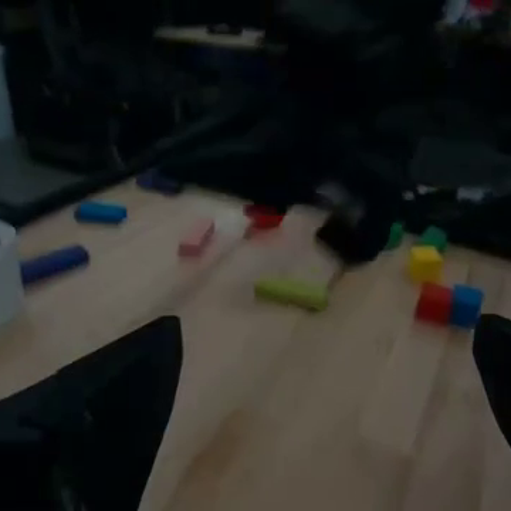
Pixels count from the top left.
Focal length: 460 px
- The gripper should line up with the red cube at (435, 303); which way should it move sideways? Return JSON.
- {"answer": "right"}
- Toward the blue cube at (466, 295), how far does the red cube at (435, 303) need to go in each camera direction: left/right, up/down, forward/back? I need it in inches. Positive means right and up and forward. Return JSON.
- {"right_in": 1.3, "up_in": 0.3, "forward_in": 0.0}
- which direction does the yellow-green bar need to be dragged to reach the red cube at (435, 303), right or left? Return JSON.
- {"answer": "right"}
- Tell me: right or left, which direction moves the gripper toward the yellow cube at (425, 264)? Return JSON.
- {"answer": "right"}
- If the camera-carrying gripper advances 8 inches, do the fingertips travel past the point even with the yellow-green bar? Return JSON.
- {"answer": false}
